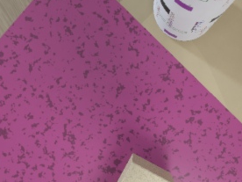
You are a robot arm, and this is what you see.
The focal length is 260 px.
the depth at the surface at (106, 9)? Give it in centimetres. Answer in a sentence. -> The surface at (106, 9) appears at a camera distance of 23.6 cm.
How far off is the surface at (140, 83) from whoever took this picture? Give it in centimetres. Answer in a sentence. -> The photo places the surface at (140, 83) at a depth of 23.0 cm.
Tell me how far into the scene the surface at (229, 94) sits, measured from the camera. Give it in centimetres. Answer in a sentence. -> Along the camera's viewing axis, the surface at (229, 94) is 22.5 cm out.
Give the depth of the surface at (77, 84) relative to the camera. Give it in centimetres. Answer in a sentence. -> From where the picture was taken, the surface at (77, 84) is about 23.3 cm away.
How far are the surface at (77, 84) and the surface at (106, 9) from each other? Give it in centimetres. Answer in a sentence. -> The estimated distance from the surface at (106, 9) to the surface at (77, 84) is 6.8 cm.
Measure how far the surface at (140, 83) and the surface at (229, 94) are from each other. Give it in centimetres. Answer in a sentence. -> The distance from the surface at (140, 83) to the surface at (229, 94) is 8.0 cm.
